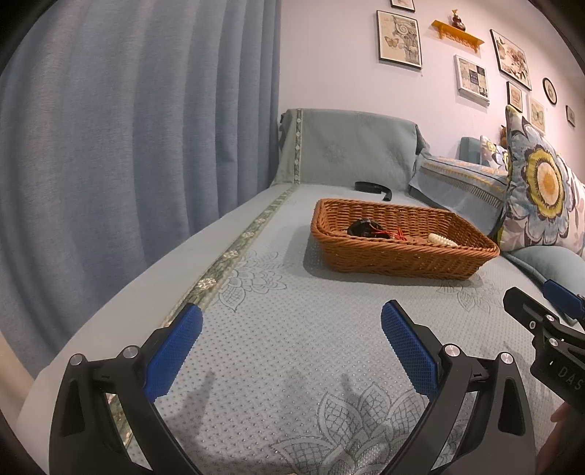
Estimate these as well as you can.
Measured in 3D, the distance from the spot at (145,353) to the spot at (114,291) is 16.2 inches.
Checking the spot at (114,291) against the spot at (359,60), the farther from the camera turns out to be the spot at (359,60).
Comparing the spot at (290,403) with the spot at (192,278), the nearer to the camera is the spot at (290,403).
Of the two, the spot at (403,276) and the spot at (145,353), the farther is the spot at (403,276).
The range from the camera to the spot at (438,114) is 42.4 inches.
